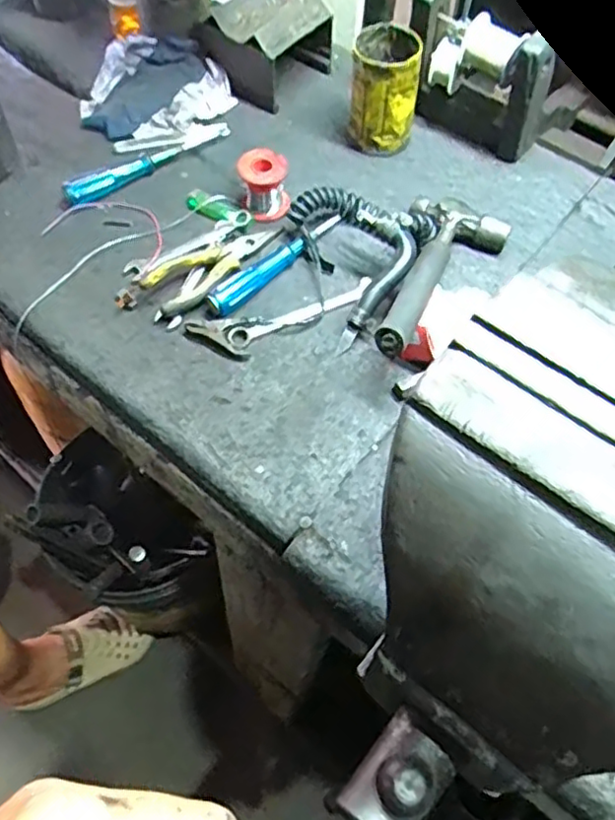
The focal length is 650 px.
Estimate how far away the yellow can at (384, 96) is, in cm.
74.4
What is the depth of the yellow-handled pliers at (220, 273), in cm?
66.1
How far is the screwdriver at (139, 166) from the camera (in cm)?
74.3
